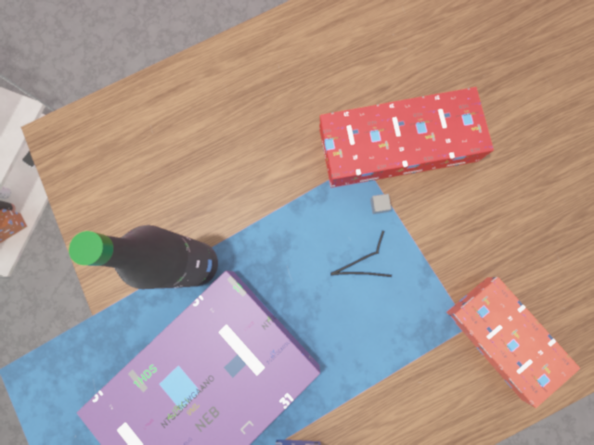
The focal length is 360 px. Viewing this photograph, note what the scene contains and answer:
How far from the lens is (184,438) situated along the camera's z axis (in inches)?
20.33

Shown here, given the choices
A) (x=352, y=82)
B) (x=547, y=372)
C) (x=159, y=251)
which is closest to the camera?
(x=159, y=251)

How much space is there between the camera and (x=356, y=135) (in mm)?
575

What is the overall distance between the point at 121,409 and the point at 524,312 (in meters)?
0.61

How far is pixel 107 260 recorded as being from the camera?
0.33 metres

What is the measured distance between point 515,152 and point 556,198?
101 mm

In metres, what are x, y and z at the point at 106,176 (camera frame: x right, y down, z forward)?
(-0.338, -0.081, 0.642)

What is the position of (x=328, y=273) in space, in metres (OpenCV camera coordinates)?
(0.051, 0.084, 0.598)

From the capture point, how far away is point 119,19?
1762 millimetres

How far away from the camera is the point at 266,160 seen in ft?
2.08

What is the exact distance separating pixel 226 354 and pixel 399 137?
0.42 m

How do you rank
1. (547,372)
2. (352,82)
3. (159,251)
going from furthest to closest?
(352,82) → (547,372) → (159,251)

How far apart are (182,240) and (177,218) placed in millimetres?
177

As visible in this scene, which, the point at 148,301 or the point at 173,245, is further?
the point at 148,301

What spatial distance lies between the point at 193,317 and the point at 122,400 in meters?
0.15

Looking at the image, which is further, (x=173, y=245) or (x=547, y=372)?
(x=547, y=372)

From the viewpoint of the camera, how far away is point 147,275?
15.60 inches

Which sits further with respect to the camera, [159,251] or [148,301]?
[148,301]

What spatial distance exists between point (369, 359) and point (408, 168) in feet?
1.02

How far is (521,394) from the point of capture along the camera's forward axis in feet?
1.76

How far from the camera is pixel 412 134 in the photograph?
0.57m

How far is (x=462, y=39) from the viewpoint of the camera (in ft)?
2.15

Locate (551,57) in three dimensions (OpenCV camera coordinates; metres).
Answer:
(0.453, -0.293, 0.643)
